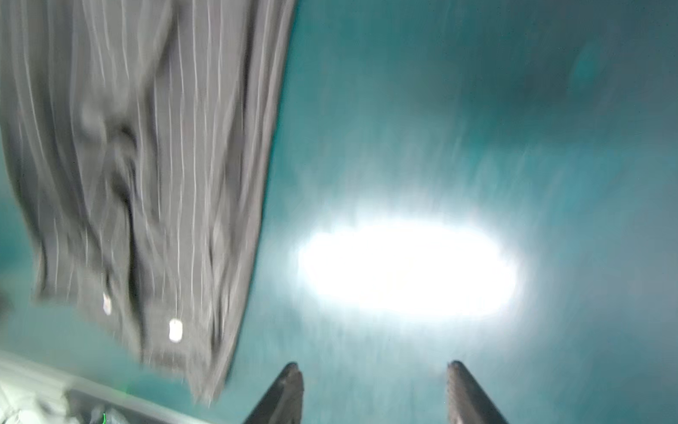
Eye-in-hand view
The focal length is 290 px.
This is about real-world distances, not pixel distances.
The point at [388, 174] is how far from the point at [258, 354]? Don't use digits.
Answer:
twenty-one centimetres
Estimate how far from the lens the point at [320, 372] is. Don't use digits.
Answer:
twenty-six centimetres
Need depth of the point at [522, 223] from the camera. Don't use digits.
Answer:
fifteen centimetres
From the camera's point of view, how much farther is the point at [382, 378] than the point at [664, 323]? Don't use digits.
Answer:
nine centimetres
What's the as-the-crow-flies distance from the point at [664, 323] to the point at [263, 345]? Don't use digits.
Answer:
twenty-eight centimetres
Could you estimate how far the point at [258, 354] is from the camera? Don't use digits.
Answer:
twenty-eight centimetres
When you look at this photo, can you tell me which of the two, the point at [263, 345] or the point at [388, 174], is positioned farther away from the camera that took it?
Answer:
the point at [263, 345]
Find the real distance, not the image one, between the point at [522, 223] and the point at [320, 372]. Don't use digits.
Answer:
twenty centimetres
